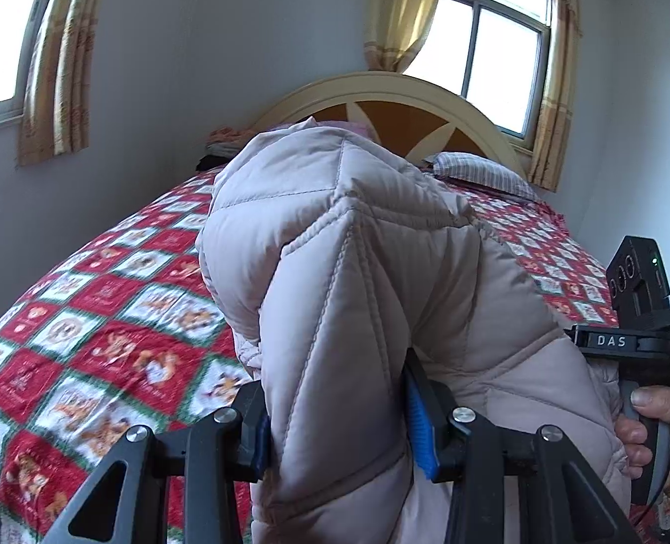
- the pale beige quilted puffer jacket at pixel (339, 253) or the cream arched headboard at pixel (389, 98) in front: pale beige quilted puffer jacket
- point (214, 328) or the striped pillow at pixel (483, 170) in front: point (214, 328)
- point (399, 114) or point (302, 483) in front: point (302, 483)
- point (322, 25) or point (506, 212) in front: point (506, 212)
- point (225, 50) or point (523, 252) in front: point (523, 252)
- the cream arched headboard at pixel (389, 98)–point (399, 114) distance (m): 0.11
- dist the striped pillow at pixel (483, 170) to the pale beige quilted puffer jacket at pixel (339, 253) (m): 1.55
